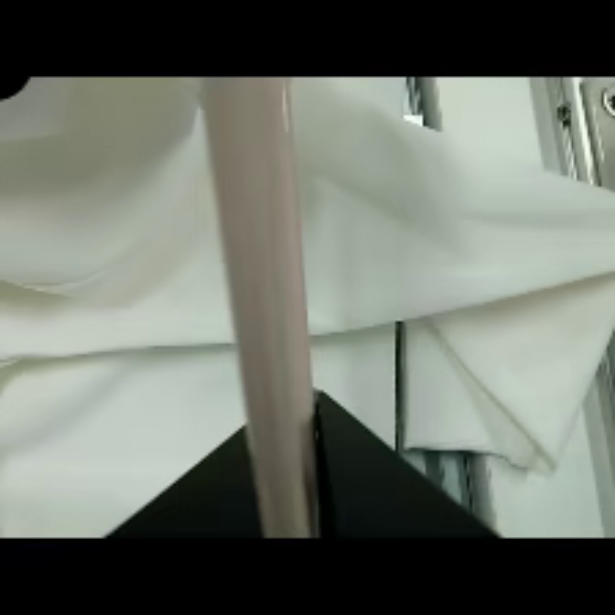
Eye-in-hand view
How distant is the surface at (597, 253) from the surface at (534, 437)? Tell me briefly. approx 0.091 m
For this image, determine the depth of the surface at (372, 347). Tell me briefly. 0.302 m or so.
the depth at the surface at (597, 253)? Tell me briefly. 0.302 m.
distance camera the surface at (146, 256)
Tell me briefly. That's 0.274 m.
